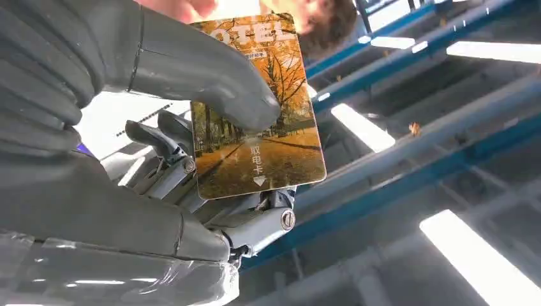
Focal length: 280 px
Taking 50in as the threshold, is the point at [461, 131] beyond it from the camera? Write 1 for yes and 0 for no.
1
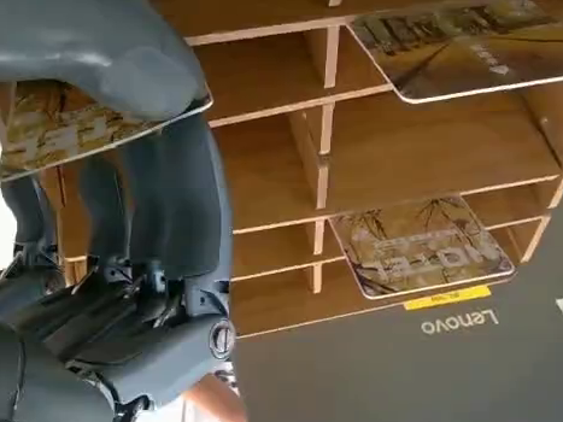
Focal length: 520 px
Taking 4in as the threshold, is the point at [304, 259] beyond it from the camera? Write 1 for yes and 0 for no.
1
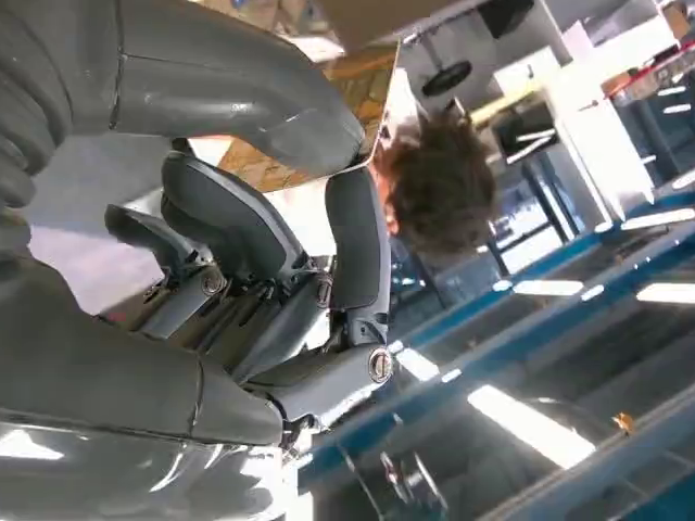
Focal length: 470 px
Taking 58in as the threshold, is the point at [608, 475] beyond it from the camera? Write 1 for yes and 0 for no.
1
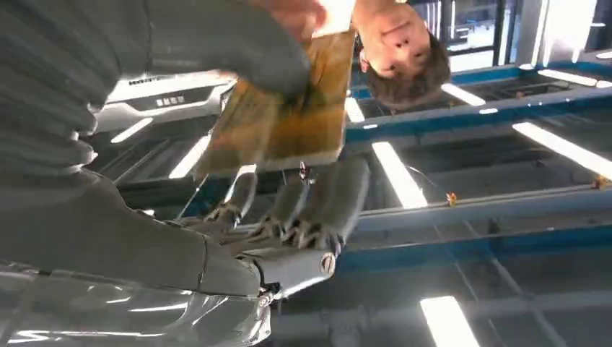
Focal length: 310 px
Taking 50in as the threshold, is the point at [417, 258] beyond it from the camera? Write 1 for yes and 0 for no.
1
